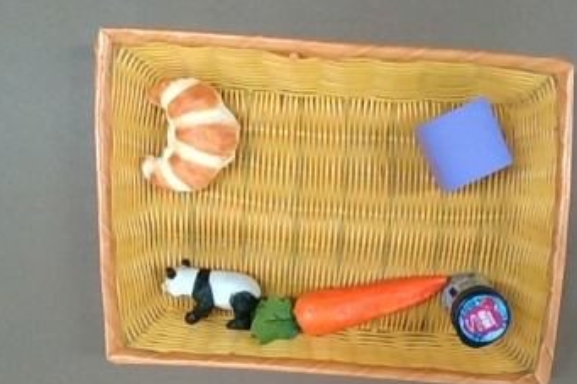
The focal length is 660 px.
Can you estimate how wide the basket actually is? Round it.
11 inches
